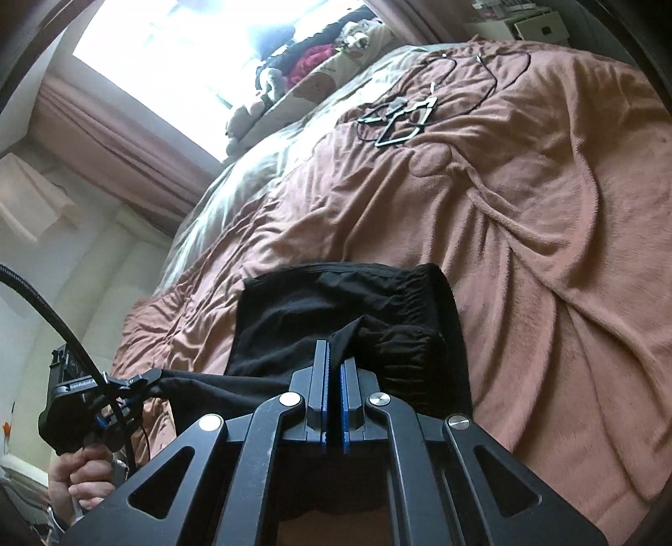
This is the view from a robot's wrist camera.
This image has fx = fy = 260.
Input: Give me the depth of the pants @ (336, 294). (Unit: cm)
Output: around 21.7 cm
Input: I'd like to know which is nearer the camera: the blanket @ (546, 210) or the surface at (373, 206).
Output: the blanket @ (546, 210)
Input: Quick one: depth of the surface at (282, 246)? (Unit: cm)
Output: around 32.5 cm
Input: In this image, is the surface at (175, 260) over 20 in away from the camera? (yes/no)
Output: yes
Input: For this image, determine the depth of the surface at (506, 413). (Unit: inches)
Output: around 3.9 in
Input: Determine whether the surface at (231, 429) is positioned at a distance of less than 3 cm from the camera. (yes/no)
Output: no
